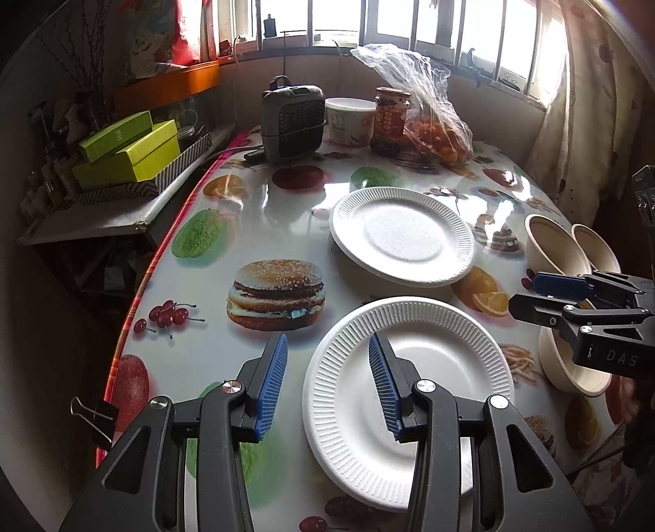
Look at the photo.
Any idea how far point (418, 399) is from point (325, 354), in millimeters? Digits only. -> 105
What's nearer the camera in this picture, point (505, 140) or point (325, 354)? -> point (325, 354)
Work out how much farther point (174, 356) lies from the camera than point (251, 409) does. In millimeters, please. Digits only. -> 117
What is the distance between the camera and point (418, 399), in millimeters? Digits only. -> 72
